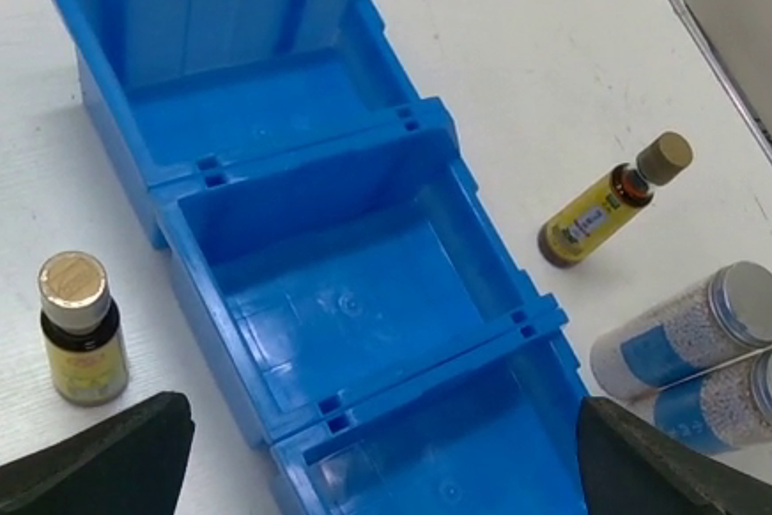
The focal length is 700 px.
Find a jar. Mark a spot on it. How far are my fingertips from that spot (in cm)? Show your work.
Where the fingertips would meet: pixel (379, 410), depth ~ 14.9 cm
Jar: pixel (730, 315), depth ~ 44.1 cm
Forward = object depth - fingertip depth = 44.1 - 14.9 = 29.2 cm
Right of the fingertips ~ 21.3 cm
Down from the fingertips ~ -2.7 cm
Total distance = sqrt(forward**2 + right**2 + down**2) = sqrt(29.2**2 + 21.3**2 + (-2.7)**2) = 36.2 cm
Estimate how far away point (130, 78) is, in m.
0.491
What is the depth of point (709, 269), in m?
0.654
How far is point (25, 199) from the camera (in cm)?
45.5
